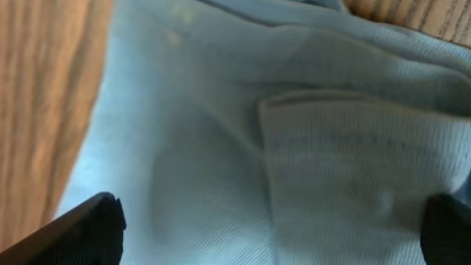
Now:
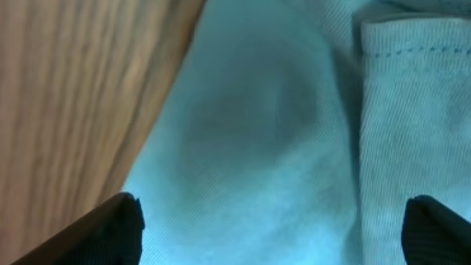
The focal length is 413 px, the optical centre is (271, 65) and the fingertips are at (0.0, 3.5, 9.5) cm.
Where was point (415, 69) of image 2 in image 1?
[328, 160]
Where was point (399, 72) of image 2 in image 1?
[309, 163]
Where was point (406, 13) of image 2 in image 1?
[312, 90]
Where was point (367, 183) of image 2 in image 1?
out of view
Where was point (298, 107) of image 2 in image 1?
[207, 198]
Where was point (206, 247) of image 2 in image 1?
out of view
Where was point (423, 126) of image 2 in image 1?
[347, 220]
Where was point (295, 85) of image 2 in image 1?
[200, 174]
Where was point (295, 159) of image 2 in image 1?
[212, 253]
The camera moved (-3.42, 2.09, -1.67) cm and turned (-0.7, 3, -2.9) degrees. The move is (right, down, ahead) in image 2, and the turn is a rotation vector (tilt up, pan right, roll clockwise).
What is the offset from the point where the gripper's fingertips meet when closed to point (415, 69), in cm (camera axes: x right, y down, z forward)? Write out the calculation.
Match in image 1: (328, 160)
Lens distortion: small
Corrected for the turn = (328, 160) rotated by (0.7, -3, 2.9) degrees = (301, 156)
Shift in x = 301 - 415 = -114 px
Pixels from centre = 301 - 271 = 30 px
Depth = (focal length × move right - pixels from centre × move ahead) / shift = (413 × (-3.42) - 30 × (-1.67)) / (-114) = (-1412.46 - (-50.1)) / (-114) = -1362.36 / (-114) = 12.0 cm
Right of the camera = (x - centre x) × depth / focal length = (415 - 271) × 12.0 / 413 = 4.2 cm
Down from the camera = (y - centre y) × depth / focal length = (69 - 65) × 12.0 / 413 = 0.1 cm
From the fingertips = (right, down, depth) - fingertips = (4.2, 0.1, 12.0) - (0.0, 3.5, 9.5) = (4.2, -3.4, 2.5) cm
Between the fingers? no
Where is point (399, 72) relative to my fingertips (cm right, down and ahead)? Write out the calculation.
Match in image 1: (309, 163)
Lens distortion: small
Corrected for the turn = (309, 163) rotated by (0.7, -3, 2.9) degrees = (282, 159)
Shift in x = 282 - 399 = -117 px
Pixels from centre = 282 - 271 = 11 px
Depth = (focal length × move right - pixels from centre × move ahead) / shift = (413 × (-3.42) - 11 × (-1.67)) / (-117) = (-1412.46 - (-18.37)) / (-117) = -1394.09 / (-117) = 11.9 cm
Right of the camera = (x - centre x) × depth / focal length = (399 - 271) × 11.9 / 413 = 3.7 cm
Down from the camera = (y - centre y) × depth / focal length = (72 - 65) × 11.9 / 413 = 0.2 cm
From the fingertips = (right, down, depth) - fingertips = (3.7, 0.2, 11.9) - (0.0, 3.5, 9.5) = (3.7, -3.3, 2.4) cm
Between the fingers? no
